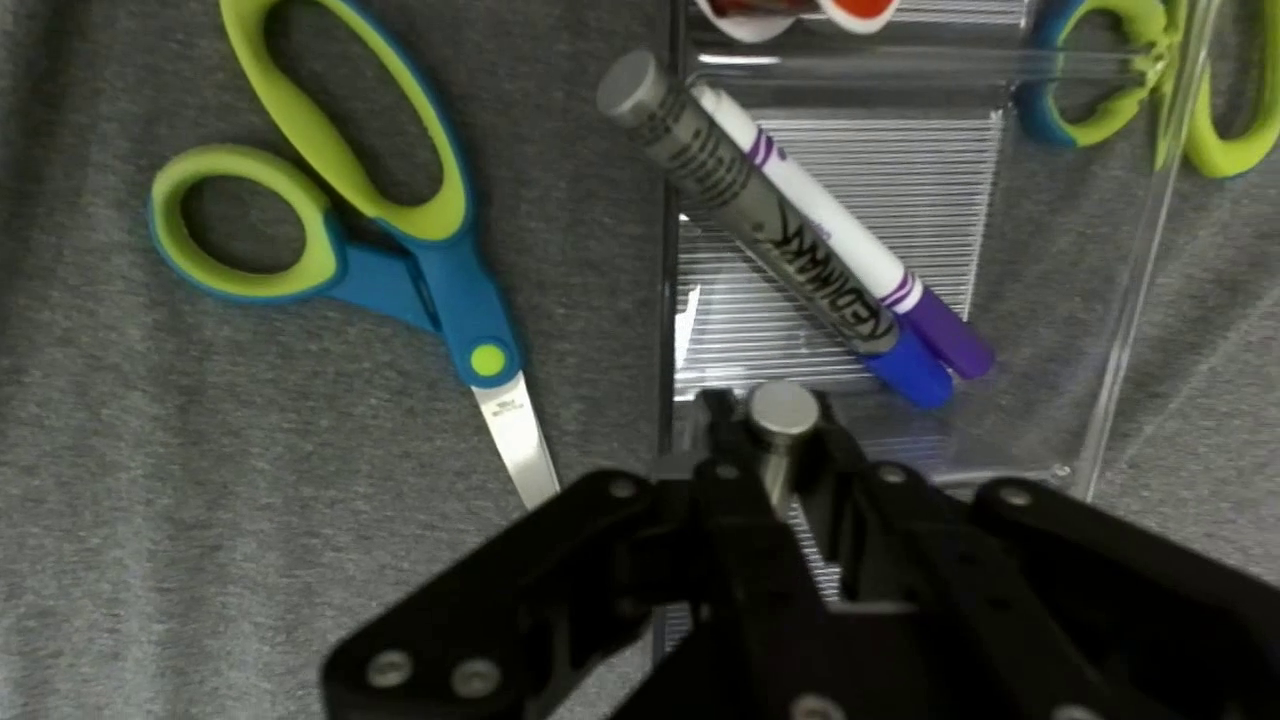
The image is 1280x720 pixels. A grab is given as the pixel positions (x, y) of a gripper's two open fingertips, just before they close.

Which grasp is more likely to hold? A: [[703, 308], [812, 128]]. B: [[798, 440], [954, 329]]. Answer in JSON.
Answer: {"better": "A", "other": "finger_hits_object"}

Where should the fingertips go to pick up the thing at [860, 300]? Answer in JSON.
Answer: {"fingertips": [[755, 317], [874, 178]]}

